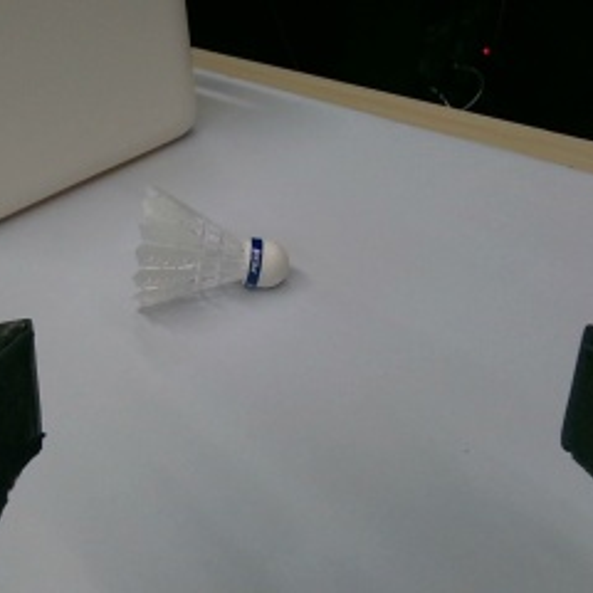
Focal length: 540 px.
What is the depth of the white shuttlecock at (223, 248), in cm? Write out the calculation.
Real size ≈ 7.5 cm
Endpoints: (137, 248), (282, 248)
Size in pixels = 282 − 137 = 145 px
Distance from the camera = focal length × real size / size in pixels = 540 × 7.5 / 145 = 27.9 cm
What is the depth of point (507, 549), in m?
0.170
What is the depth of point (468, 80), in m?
1.527
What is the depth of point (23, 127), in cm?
33.9
